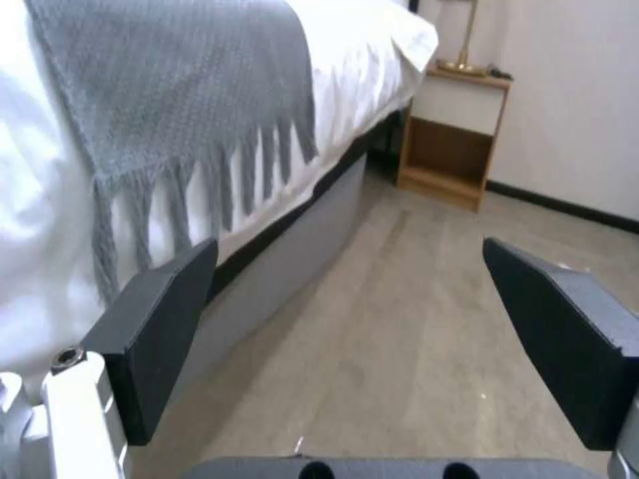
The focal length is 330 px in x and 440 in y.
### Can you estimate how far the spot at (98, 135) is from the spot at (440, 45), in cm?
About 174.9 cm.

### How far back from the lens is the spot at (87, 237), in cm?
Somewhere near 27.3 cm.

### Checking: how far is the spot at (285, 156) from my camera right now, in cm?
It's about 55.0 cm away.

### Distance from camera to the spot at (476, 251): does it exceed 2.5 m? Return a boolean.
False

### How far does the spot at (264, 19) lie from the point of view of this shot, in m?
Depth: 0.481 m.

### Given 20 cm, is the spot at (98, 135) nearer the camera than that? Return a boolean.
False

